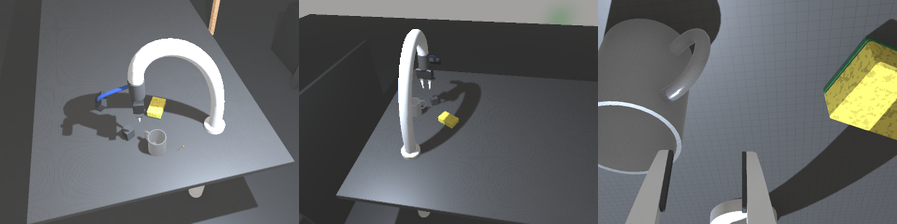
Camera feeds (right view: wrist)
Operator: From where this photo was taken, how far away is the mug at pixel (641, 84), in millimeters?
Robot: The mug at pixel (641, 84) sits about 220 mm away.
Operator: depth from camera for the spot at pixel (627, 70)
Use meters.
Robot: Depth: 0.226 m.
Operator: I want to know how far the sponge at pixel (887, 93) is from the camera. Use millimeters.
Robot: Its depth is about 279 mm.
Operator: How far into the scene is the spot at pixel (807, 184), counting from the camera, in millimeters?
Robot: 434 mm.
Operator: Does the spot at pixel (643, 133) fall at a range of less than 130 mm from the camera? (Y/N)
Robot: N
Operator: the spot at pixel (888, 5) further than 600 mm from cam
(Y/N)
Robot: N
